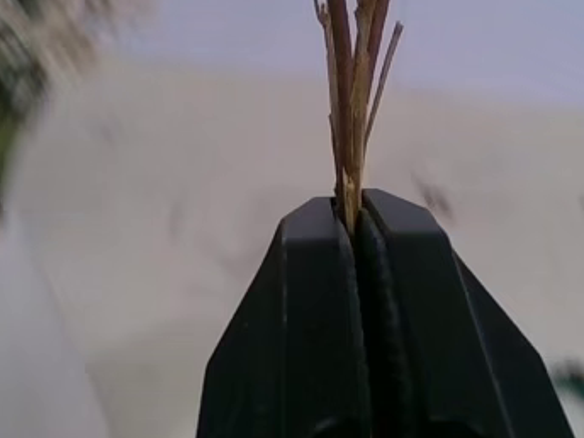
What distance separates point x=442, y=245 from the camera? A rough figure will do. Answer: Its depth is about 8 centimeters.
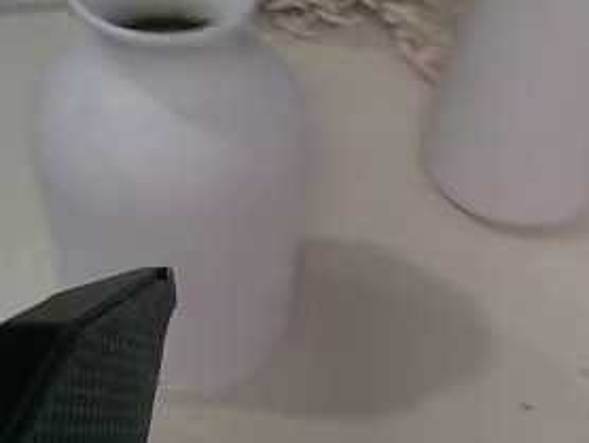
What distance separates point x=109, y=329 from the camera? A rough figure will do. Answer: Its depth is about 8 centimeters.
